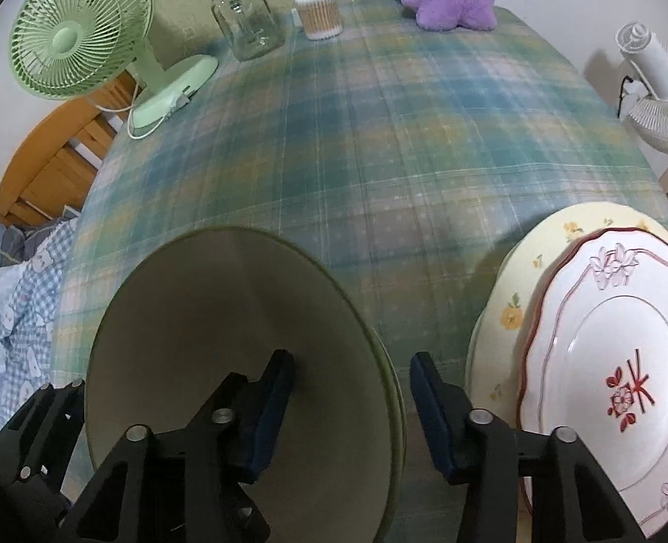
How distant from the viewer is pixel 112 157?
352 millimetres

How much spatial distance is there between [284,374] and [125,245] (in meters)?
0.263

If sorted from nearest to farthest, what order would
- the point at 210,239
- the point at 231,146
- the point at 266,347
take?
1. the point at 210,239
2. the point at 266,347
3. the point at 231,146

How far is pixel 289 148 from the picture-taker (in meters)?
0.244

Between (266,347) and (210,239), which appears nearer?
(210,239)

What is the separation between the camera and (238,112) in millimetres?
291

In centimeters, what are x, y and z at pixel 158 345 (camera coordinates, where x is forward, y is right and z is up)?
(11.5, -7.9, -3.2)

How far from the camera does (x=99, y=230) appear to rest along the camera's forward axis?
286 millimetres

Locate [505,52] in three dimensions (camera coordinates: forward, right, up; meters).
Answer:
(0.250, 0.206, 0.277)

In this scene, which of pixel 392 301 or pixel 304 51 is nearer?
pixel 392 301

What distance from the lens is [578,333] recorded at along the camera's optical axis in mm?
112

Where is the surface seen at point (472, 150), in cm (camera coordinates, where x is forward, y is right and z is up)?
(20.2, 10.6, 9.6)

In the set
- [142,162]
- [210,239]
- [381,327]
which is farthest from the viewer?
[142,162]

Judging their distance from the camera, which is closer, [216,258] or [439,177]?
[216,258]

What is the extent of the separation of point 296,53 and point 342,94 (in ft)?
0.480

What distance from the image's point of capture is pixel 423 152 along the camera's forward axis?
0.692 feet

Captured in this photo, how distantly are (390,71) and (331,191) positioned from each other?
173mm

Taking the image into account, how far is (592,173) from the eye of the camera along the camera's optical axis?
0.559 ft

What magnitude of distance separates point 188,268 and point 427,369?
9.8 cm

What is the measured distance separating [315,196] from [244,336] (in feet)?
0.415

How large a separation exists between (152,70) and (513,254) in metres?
0.526

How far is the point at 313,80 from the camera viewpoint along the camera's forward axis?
0.928 ft

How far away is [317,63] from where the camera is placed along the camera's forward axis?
29.8 cm
